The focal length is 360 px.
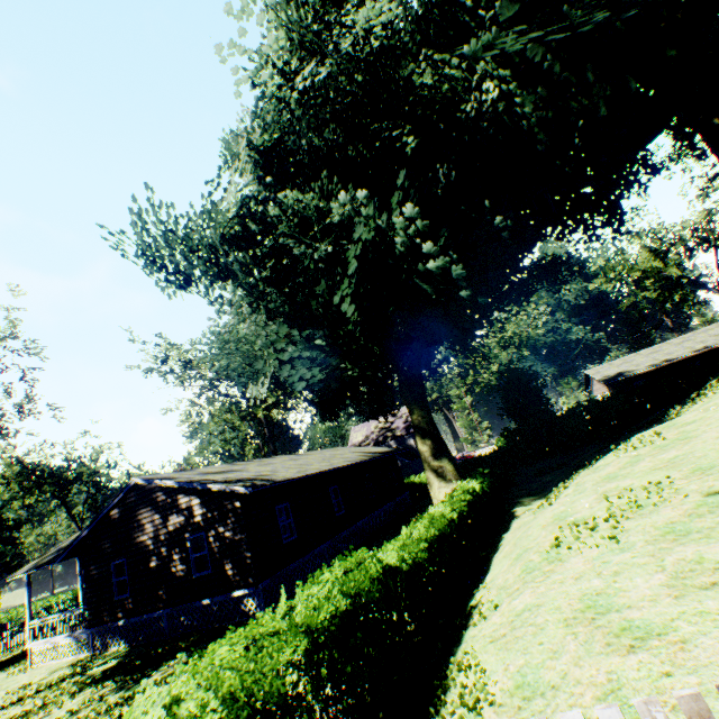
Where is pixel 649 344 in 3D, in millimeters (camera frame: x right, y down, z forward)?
(61444, -3209, 76062)

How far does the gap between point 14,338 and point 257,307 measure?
54.4ft

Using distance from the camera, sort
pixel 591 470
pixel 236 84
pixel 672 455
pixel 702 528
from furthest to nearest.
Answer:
1. pixel 236 84
2. pixel 591 470
3. pixel 672 455
4. pixel 702 528

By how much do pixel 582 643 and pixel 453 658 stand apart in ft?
7.34

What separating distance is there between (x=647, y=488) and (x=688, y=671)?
494 cm

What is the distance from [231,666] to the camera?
3.96 meters

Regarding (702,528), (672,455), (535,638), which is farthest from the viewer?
(672,455)

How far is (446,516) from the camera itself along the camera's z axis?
11219 millimetres

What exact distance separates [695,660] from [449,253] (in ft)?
32.7

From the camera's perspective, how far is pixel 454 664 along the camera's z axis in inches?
231

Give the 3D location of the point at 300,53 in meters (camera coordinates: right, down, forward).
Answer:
(-1.99, -10.35, 12.15)

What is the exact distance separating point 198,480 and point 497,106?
747 inches

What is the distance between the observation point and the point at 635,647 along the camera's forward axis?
4027mm

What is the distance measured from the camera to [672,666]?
3605mm

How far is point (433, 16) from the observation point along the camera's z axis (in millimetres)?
14719

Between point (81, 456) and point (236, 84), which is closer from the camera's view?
point (236, 84)

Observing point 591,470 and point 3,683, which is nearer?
point 591,470

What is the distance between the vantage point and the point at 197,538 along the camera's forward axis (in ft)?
76.3

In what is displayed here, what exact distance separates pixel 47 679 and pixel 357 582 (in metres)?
17.9

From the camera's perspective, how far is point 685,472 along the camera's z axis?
24.1 ft

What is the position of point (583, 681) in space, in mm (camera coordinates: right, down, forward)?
(2506, 3599, 4020)

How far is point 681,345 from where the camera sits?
38344 millimetres
